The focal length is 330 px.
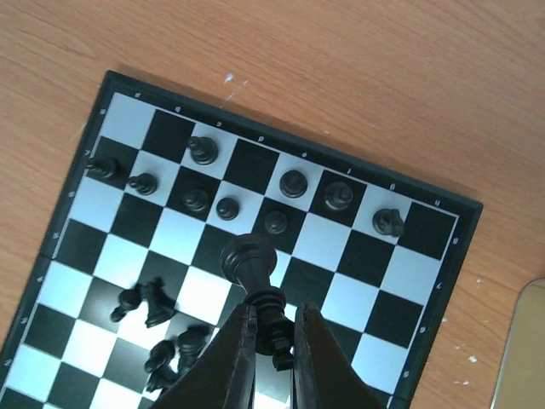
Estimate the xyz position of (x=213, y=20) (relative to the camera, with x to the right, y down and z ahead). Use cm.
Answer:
(-4.5, -14.0, 25.3)

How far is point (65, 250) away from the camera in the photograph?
0.776ft

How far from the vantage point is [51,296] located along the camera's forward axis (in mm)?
236

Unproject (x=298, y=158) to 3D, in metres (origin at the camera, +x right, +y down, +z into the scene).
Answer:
(0.018, -0.031, 0.229)

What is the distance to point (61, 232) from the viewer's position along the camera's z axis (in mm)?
237

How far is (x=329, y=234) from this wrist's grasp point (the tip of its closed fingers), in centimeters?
13.6

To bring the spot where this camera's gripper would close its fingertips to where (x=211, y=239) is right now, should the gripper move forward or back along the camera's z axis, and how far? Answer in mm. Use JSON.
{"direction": "forward", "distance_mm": 135}

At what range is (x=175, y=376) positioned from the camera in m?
0.227

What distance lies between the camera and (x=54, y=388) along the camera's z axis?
0.765ft

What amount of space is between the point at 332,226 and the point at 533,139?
0.159 meters

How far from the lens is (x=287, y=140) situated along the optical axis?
231 mm

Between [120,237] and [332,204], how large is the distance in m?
0.150

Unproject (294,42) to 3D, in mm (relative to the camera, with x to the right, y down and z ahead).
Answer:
(17, -120, 249)

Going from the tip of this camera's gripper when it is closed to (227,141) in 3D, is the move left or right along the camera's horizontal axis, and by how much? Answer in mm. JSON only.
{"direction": "left", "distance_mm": 32}

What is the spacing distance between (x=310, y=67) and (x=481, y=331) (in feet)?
0.743

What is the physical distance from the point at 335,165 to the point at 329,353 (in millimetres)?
176

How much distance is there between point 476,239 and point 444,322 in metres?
0.064

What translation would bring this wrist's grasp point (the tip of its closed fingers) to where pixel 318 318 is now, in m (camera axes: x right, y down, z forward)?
(0.010, -0.005, -0.017)

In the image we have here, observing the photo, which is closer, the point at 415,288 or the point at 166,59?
the point at 415,288

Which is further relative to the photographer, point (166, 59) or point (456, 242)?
point (166, 59)

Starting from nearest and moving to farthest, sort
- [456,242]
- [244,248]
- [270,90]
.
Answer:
[244,248]
[456,242]
[270,90]

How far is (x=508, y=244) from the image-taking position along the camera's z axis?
0.235 m

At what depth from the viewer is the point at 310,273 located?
226 millimetres

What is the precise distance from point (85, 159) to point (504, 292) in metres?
0.314

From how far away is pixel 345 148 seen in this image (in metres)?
0.244

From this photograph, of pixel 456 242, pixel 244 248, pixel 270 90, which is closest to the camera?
pixel 244 248
